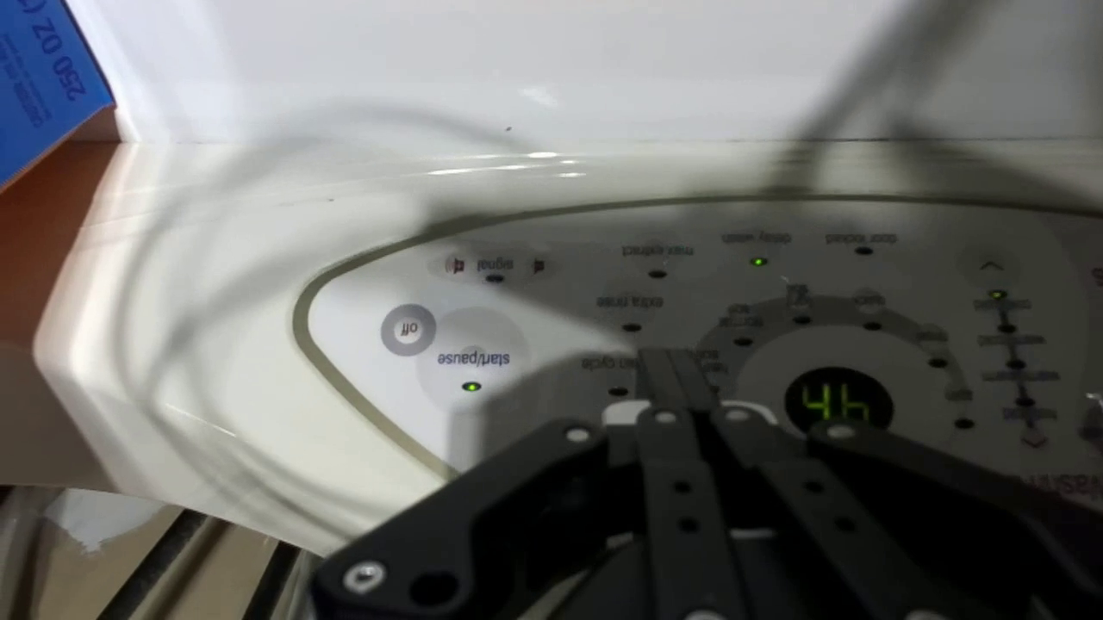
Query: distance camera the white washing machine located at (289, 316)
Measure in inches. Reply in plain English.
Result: Somewhere near 8.4 in.
